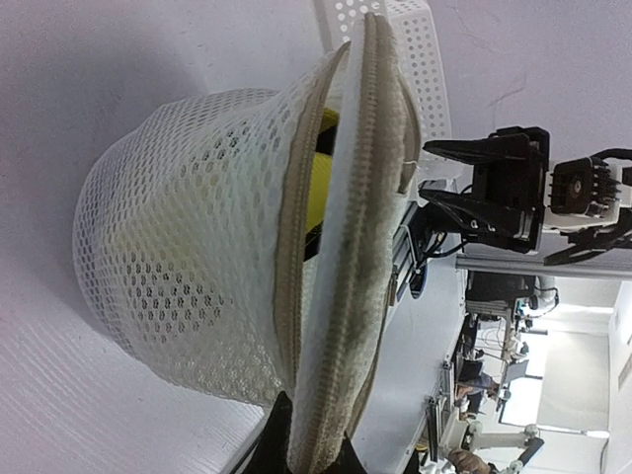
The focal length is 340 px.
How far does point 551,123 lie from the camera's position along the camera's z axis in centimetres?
53.1

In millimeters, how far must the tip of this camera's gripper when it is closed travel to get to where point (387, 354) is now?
455

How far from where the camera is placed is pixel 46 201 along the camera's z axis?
0.151 metres

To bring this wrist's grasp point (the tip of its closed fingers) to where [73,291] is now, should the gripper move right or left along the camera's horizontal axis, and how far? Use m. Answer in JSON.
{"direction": "left", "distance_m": 0.138}

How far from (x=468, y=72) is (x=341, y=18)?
366 mm

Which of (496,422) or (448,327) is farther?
(496,422)

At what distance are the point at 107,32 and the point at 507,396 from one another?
3.257 metres

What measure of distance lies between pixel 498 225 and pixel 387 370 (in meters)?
0.370

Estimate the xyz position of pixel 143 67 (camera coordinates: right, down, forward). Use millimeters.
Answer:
(-111, -111, 191)

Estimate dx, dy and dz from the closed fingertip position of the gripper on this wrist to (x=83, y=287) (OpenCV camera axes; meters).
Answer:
(-0.127, -0.021, 0.069)

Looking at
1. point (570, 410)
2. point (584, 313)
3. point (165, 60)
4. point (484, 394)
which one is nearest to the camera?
point (165, 60)

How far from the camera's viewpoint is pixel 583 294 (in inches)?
134.87

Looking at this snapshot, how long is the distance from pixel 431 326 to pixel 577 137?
0.516 meters

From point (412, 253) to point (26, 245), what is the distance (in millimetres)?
521

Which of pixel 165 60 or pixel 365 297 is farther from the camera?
pixel 165 60

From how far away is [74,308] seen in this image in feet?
0.540

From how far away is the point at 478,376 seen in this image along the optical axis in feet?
9.320

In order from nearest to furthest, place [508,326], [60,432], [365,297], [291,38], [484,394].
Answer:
[365,297], [60,432], [291,38], [508,326], [484,394]

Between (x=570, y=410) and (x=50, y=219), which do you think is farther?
(x=570, y=410)

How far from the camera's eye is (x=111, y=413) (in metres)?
0.178

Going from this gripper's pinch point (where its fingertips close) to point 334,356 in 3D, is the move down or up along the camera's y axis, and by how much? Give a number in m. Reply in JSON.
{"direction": "up", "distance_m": 0.031}

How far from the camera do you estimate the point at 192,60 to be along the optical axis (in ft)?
0.727

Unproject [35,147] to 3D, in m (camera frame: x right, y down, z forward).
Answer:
(-0.152, -0.047, 0.142)

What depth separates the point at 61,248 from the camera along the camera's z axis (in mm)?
159

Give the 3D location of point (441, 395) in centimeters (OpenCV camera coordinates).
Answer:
(37.7, 45.9, 82.3)

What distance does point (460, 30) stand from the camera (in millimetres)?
523

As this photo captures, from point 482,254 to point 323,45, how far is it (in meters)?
0.707
